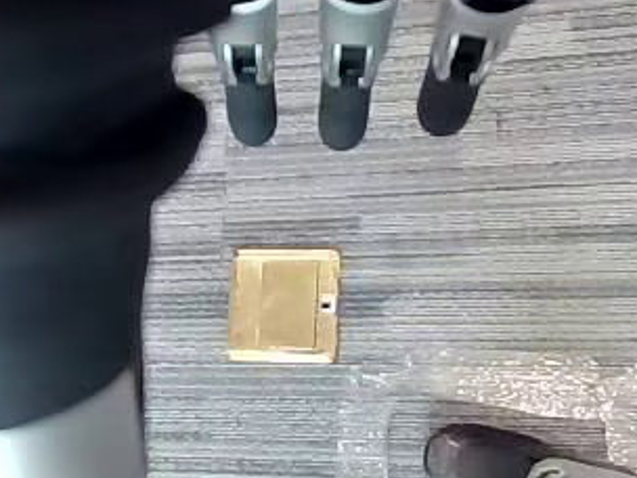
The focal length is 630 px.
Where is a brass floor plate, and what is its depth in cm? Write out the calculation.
Location: (283, 305)
Opposite edges: (283, 248), (283, 361)
Apparent size = 361 - 248 = 113 px
Actual size ~ 11.1 cm
Depth = focal length * actual size / apparent size = 630 * 11.1 / 113 = 61.9 cm
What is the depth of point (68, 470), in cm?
6.3
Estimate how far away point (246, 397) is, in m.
0.620
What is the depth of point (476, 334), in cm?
59.2
